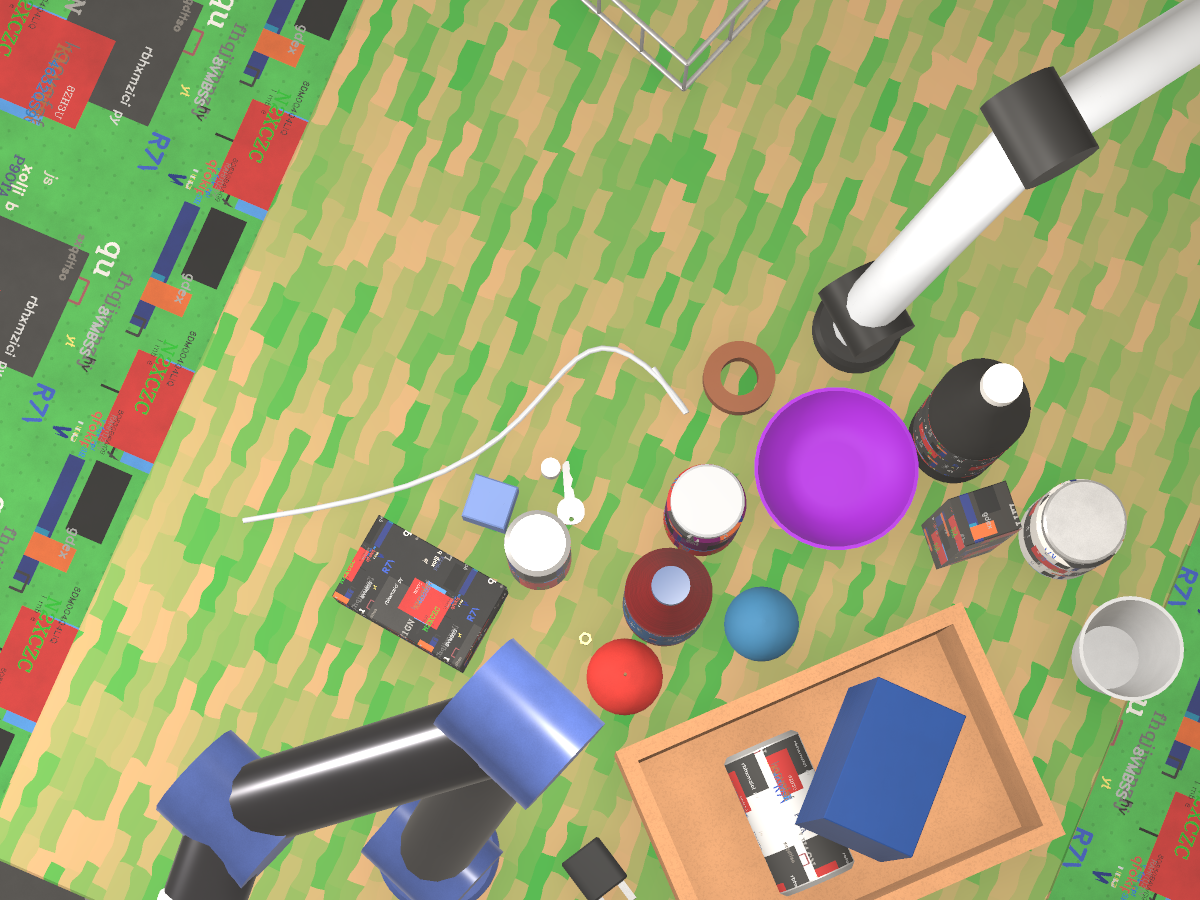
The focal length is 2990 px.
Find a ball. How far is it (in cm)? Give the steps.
Pixel: (761, 624)
Edges: (724, 624), (798, 624)
Span in the image = 798 - 724 = 74 px
True span ≈ 6.1 cm
Depth = focal length × true span / span in the image = 2990 × 6.1 / 74 = 246.5 cm
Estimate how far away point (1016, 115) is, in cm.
195.8
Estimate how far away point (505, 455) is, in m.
2.515
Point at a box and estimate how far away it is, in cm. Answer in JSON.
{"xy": [971, 525], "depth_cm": 232.1}
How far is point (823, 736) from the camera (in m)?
2.483
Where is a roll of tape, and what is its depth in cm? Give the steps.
Pixel: (748, 357)
Edges: (739, 341), (739, 414)
Span in the image = 414 - 341 = 73 px
True span ≈ 6.2 cm
Depth = focal length × true span / span in the image = 2990 × 6.2 / 73 = 253.9 cm
